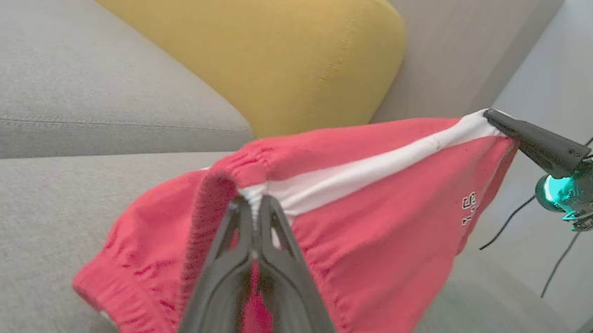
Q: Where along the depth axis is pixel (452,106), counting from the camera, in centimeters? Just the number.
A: 86.1
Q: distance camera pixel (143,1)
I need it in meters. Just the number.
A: 1.025
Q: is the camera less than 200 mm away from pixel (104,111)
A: no
